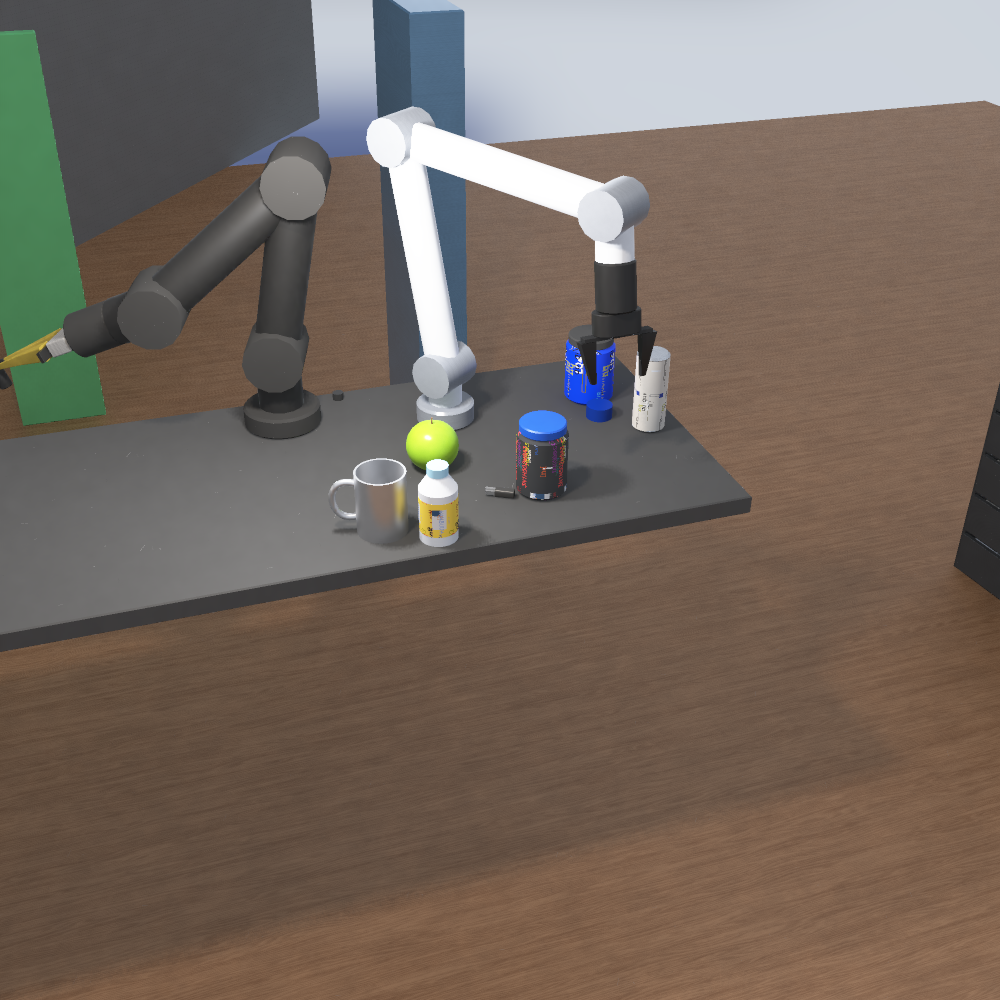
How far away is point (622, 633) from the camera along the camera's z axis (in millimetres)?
2866

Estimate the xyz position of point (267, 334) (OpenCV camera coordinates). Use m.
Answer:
(-0.357, -0.254, 1.858)

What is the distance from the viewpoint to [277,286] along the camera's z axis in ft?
5.969

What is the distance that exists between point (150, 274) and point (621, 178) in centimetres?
71.2

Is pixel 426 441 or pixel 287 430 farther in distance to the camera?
pixel 287 430

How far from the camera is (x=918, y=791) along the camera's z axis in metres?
2.440

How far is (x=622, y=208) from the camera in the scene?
1.620m

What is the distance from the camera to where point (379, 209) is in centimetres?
545.5

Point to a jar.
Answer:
[576,371]

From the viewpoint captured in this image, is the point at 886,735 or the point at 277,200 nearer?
the point at 277,200

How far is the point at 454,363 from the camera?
1914 millimetres

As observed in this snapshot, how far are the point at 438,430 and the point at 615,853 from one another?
96.6 cm

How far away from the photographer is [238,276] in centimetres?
476.0

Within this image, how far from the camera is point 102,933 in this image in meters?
2.136

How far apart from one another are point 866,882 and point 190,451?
1447 millimetres

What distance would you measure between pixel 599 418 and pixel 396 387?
1.192 feet

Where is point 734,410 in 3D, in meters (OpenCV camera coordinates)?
(0.742, -0.283, 3.831)

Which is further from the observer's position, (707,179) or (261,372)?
(707,179)
